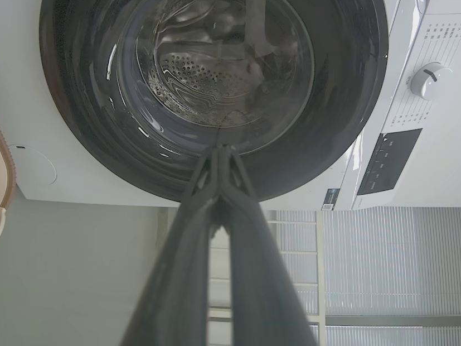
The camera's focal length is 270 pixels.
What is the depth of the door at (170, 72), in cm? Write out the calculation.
Real span ~ 49.3 cm
Endpoints: (44, 72), (384, 72)
Span in the image = 384 - 44 = 340 px
Distance = focal length * real span / span in the image = 270 * 49.3 / 340 = 39.1 cm
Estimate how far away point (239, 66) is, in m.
0.468
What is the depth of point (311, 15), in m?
0.367
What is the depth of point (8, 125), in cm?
51.2
